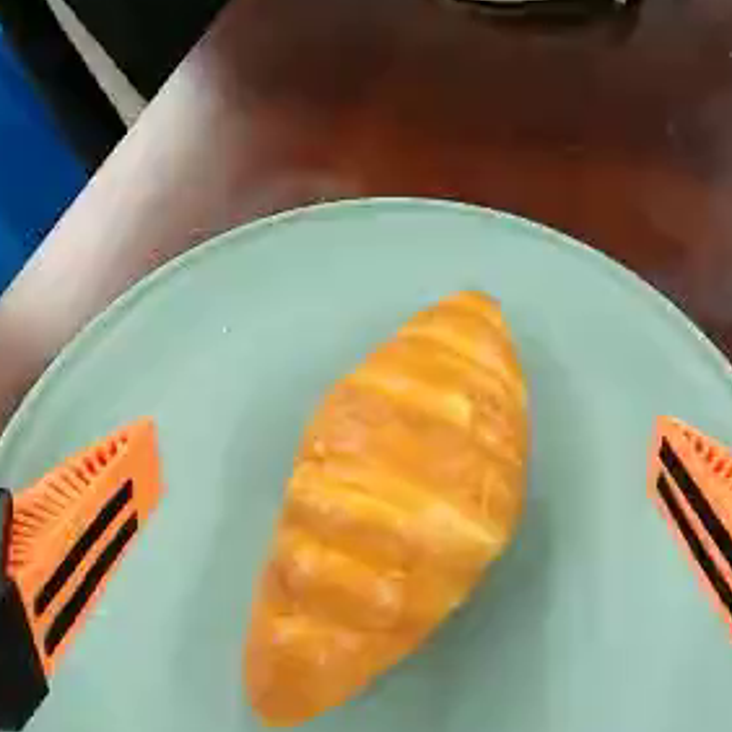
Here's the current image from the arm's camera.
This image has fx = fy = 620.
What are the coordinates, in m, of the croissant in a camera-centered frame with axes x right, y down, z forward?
(-0.003, 0.058, 0.162)
